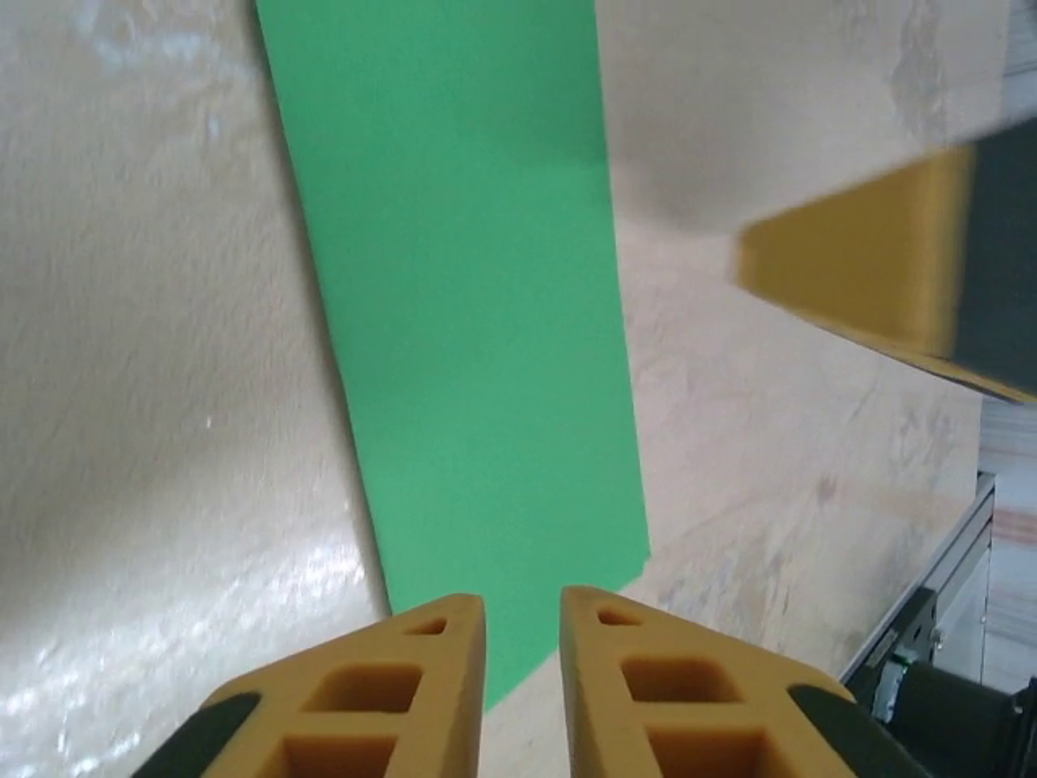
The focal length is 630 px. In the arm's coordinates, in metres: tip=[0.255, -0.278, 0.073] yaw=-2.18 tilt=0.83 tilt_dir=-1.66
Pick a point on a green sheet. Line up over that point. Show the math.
Green sheet: at (444, 128)
Where the gripper would land: (330, 527)
Error right in the image ≈ 0.028 m
Error up in the image ≈ 0.089 m
Image right, in the arm's axes = (cos(yaw), sin(yaw)) = (cos(-2.18), sin(-2.18)) = (-0.572, -0.820)
Image up, in the arm's axes = (-sin(yaw), cos(yaw)) = (0.820, -0.572)
Move = error right × image right + error up × image up = 0.028 × (-0.572, -0.820) + 0.089 × (0.820, -0.572) = (0.057, -0.074) m
Target = tip + move = (0.255, -0.278) + (0.057, -0.074) = (0.312, -0.352) m
Length of the move = √(0.057² + (-0.074)²) = 0.093 m
Lined up before moving (within 0.02 m)? 0.093 ≥ 0.02, so no
